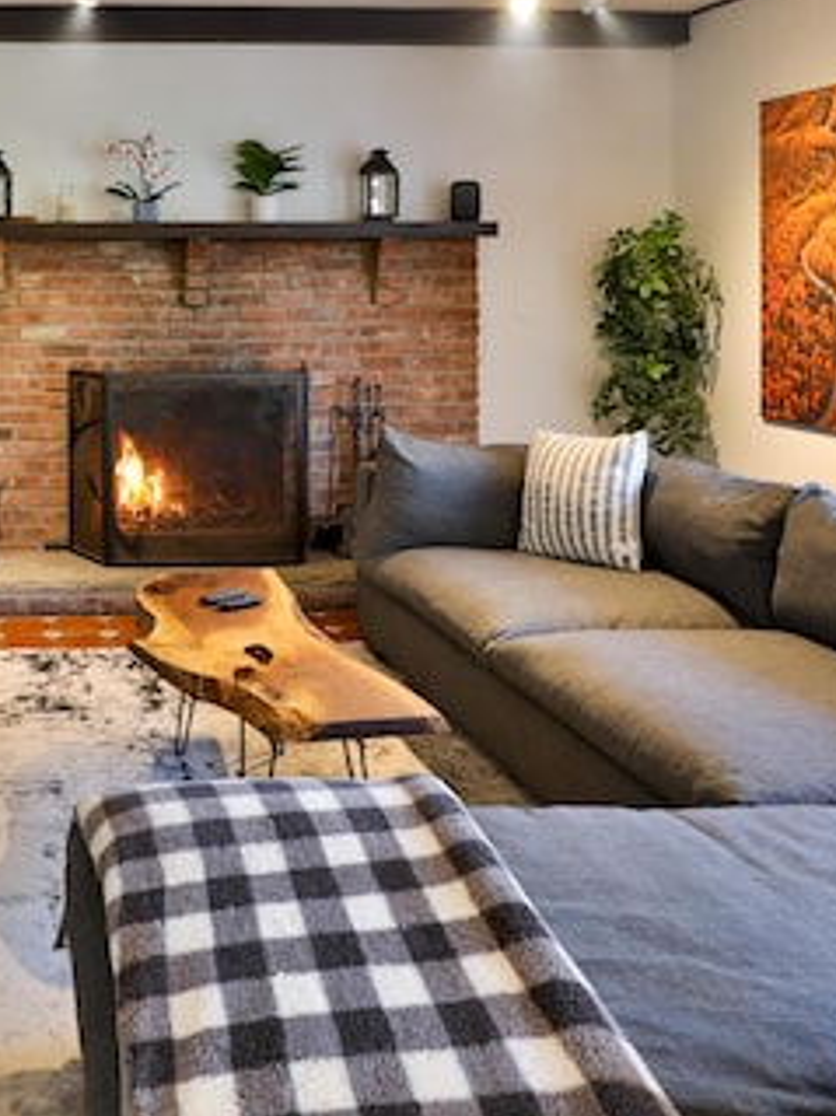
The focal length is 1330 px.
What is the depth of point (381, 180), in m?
5.570
